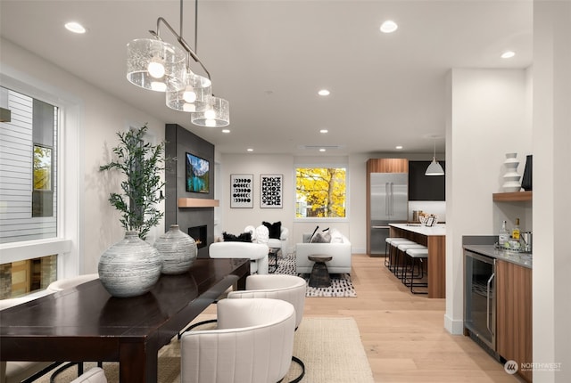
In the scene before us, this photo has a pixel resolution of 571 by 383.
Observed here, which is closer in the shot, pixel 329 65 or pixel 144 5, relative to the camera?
pixel 144 5

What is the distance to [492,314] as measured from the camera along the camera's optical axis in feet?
9.09

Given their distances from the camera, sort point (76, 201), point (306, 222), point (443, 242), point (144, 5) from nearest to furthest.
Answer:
1. point (144, 5)
2. point (76, 201)
3. point (443, 242)
4. point (306, 222)

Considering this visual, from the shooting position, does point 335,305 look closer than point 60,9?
No

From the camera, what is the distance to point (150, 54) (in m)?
1.75

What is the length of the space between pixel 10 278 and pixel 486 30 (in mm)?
4471

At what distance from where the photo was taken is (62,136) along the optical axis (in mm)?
3691

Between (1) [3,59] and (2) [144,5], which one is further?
(1) [3,59]

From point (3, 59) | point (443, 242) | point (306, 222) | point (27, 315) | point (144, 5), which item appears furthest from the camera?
point (306, 222)

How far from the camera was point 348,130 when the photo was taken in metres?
6.17

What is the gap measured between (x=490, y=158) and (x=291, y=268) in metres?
4.21

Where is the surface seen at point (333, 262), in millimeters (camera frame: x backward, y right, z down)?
(-5527, 768, 1142)

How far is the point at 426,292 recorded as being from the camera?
4883 millimetres

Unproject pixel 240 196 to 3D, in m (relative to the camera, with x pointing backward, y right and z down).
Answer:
(-9.02, -1.18, 0.13)

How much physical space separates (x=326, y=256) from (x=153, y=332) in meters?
4.10

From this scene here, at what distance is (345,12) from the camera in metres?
2.38

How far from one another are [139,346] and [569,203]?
2.14 metres

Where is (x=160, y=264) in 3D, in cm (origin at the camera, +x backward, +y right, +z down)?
(-187, -68, 40)

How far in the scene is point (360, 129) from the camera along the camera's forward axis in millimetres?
6109

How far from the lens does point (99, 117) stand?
4094mm

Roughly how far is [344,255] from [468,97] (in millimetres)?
3019

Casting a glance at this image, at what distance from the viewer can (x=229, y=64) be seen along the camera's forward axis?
10.9 ft

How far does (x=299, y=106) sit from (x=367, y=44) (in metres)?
1.90
